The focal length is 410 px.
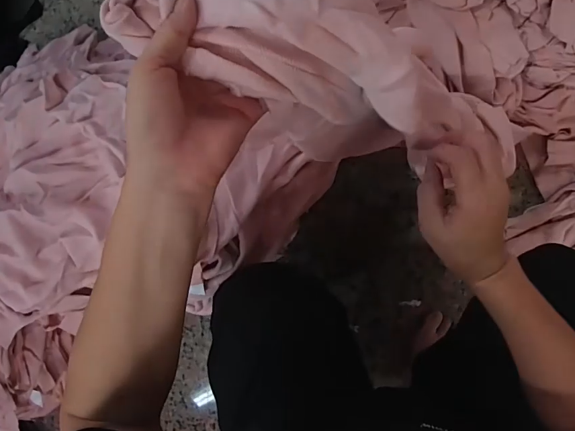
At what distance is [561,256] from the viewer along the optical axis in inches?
15.96

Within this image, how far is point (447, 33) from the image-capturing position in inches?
21.38

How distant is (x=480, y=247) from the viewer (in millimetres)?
299

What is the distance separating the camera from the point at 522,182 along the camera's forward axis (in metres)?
0.658

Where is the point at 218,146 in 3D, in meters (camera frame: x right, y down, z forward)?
(-0.041, -0.039, 0.238)

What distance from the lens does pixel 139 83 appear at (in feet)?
0.713

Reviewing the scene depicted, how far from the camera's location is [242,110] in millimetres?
253

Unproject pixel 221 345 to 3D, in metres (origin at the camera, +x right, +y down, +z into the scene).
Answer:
(-0.081, 0.148, 0.458)

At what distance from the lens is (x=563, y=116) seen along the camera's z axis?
55.4cm

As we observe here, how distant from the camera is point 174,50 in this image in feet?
0.727

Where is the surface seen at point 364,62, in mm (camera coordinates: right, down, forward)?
(44, -93, 236)

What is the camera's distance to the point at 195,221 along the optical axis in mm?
244

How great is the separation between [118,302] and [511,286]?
29.4 centimetres
